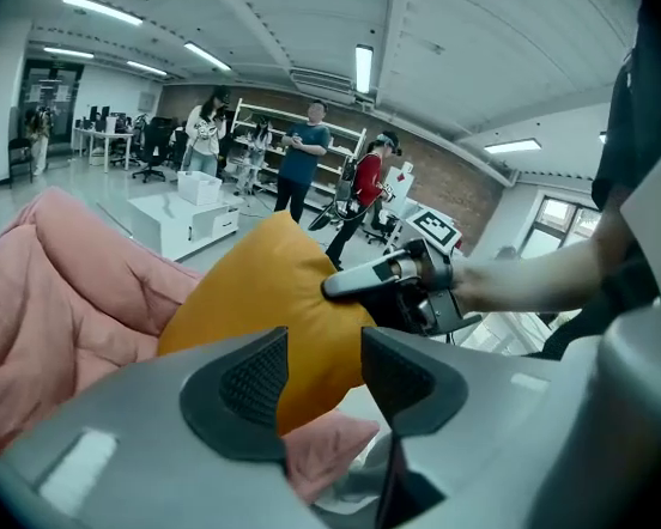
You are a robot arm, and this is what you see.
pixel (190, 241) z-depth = 1.25 m.
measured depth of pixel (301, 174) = 1.88 m.
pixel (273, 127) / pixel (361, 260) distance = 3.78 m.
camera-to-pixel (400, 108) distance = 2.95 m.
